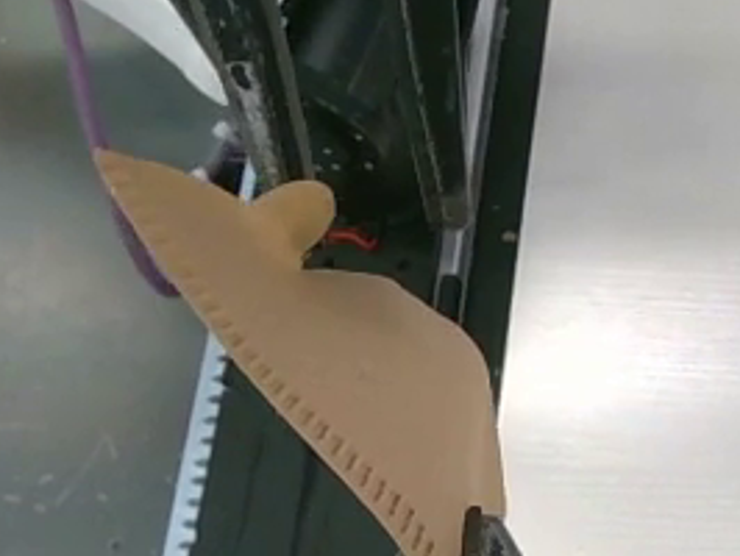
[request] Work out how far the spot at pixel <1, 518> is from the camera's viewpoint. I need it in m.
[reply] Looks like 0.574m.
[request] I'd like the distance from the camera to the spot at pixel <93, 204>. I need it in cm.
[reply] 64.1cm.
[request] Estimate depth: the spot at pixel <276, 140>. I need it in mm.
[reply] Maybe 150mm.
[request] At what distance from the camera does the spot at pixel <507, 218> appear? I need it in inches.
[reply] Depth: 21.9in.
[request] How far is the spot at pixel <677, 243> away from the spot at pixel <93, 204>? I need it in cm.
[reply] 32.7cm or so.
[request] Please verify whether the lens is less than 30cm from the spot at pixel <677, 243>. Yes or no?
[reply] no
